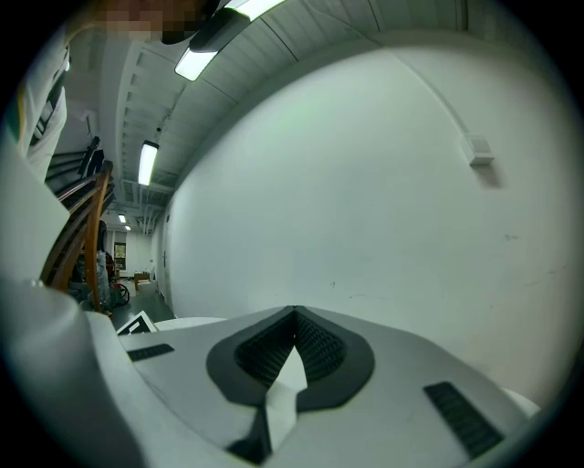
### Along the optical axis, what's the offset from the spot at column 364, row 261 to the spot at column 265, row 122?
About 37.4 centimetres

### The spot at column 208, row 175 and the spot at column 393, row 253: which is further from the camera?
The spot at column 208, row 175

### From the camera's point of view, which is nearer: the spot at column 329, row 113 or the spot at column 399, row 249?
The spot at column 399, row 249

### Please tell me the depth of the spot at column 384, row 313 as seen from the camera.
About 32.5 centimetres

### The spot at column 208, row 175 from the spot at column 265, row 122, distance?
About 76.2 centimetres

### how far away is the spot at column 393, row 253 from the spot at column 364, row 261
About 8.8 centimetres

